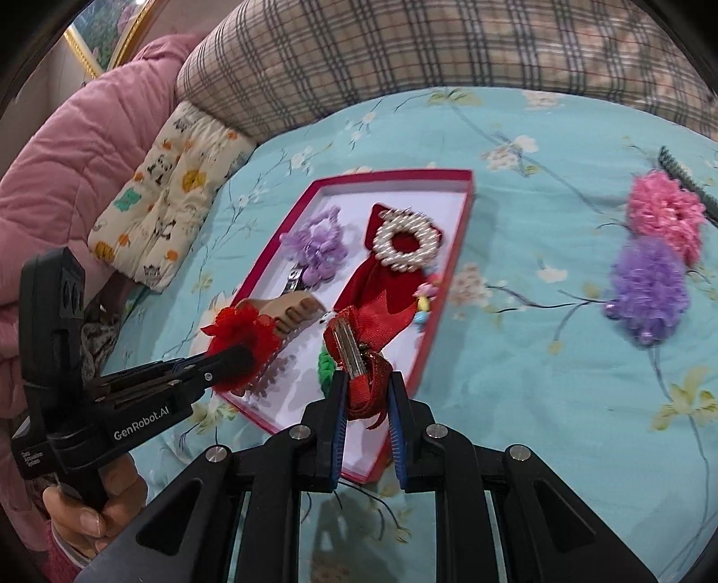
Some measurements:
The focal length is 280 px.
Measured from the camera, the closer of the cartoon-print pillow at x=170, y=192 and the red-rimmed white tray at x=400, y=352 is the red-rimmed white tray.
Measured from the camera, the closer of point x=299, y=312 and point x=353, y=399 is point x=353, y=399.
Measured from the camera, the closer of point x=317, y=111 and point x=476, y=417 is point x=476, y=417.
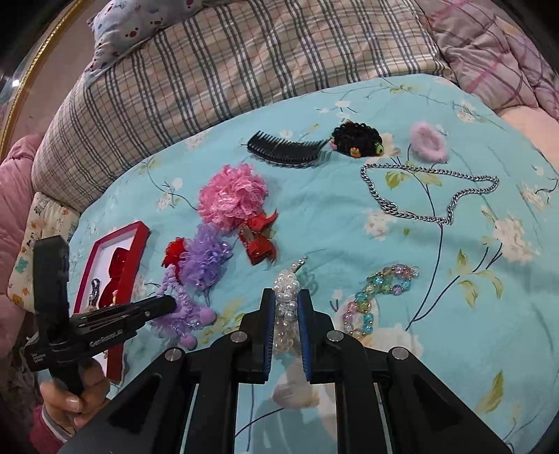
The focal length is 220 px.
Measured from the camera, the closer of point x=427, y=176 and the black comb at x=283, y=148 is point x=427, y=176.
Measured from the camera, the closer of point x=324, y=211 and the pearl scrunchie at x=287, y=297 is the pearl scrunchie at x=287, y=297.
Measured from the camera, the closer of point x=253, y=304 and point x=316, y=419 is point x=316, y=419.
